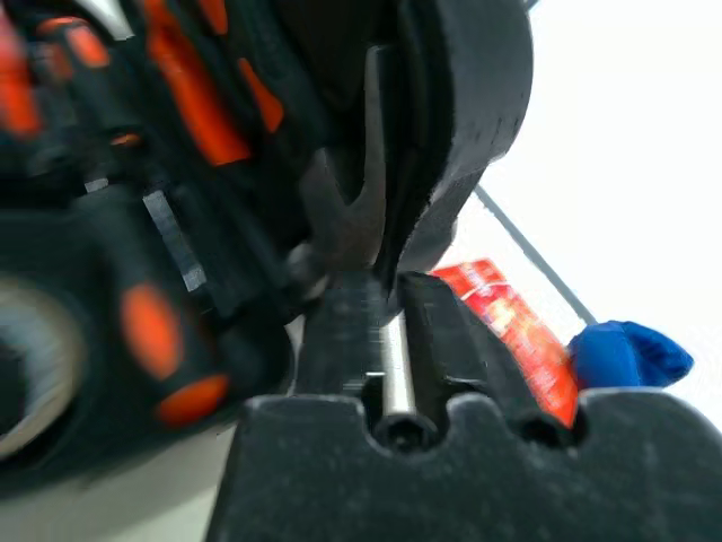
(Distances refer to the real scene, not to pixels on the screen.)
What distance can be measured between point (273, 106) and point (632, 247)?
2.261 feet

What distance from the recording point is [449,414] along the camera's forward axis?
56 mm

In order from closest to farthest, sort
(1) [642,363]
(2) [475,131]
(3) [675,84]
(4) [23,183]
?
(2) [475,131], (4) [23,183], (1) [642,363], (3) [675,84]

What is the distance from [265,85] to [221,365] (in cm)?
9.8

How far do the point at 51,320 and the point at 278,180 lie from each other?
0.287ft

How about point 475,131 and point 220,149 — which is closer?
point 475,131

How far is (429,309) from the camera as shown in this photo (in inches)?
3.49

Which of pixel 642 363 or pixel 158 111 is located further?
pixel 642 363

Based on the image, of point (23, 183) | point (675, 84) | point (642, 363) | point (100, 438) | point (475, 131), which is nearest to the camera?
point (475, 131)

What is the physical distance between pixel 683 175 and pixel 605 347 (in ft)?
1.18

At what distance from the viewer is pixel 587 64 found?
70.0 centimetres

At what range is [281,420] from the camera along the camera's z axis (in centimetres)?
5.4

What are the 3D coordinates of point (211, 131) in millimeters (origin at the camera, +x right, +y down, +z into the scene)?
(-58, -54, 179)

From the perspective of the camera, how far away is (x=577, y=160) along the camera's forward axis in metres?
0.71

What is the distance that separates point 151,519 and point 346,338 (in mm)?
106

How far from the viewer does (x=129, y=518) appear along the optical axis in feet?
0.44

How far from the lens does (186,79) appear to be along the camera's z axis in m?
0.18

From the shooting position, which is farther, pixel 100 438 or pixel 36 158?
pixel 36 158

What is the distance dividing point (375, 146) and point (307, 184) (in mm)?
45

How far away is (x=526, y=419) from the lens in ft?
0.20

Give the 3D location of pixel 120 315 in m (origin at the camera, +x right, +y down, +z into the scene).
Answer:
(-0.079, 0.017, 0.148)

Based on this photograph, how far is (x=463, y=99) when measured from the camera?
0.10m

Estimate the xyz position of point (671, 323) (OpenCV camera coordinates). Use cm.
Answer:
(46.0, 8.5, 65.4)
